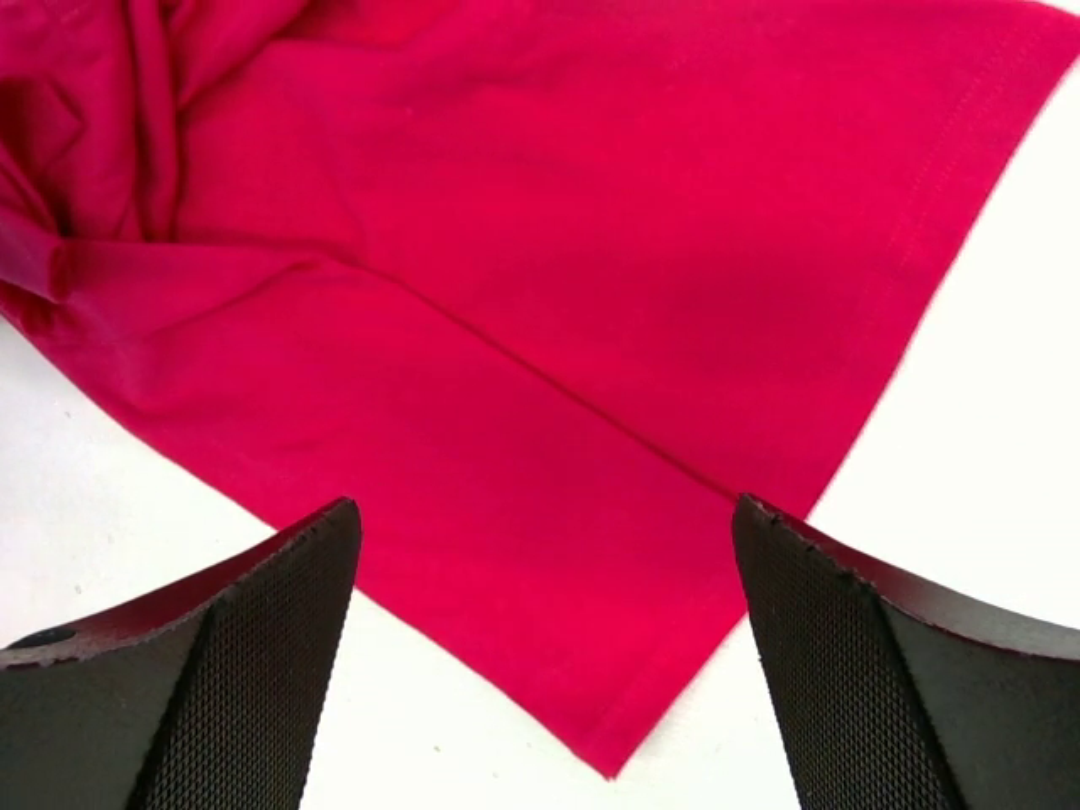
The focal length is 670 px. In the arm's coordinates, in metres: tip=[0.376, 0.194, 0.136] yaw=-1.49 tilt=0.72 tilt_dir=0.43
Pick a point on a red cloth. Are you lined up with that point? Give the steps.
Red cloth: at (537, 277)
Where the gripper would land if lowered straight down: (638, 401)
Offset right in the picture ≈ -0.040 m
Offset up in the picture ≈ 0.047 m
Picture right, in the arm's axes = (cos(yaw), sin(yaw)) = (cos(-1.49), sin(-1.49)) = (0.081, -0.997)
Picture up, in the arm's axes = (-sin(yaw), cos(yaw)) = (0.997, 0.081)
Move = offset right × picture right + offset up × picture up = -0.040 × (0.081, -0.997) + 0.047 × (0.997, 0.081) = (0.044, 0.044) m
Goal = tip + move = (0.376, 0.194) + (0.044, 0.044) = (0.420, 0.238) m
Length of the move = √(0.044² + 0.044²) = 0.062 m
Lined up (within 0.02 m)? 0.062 ≥ 0.02, so no
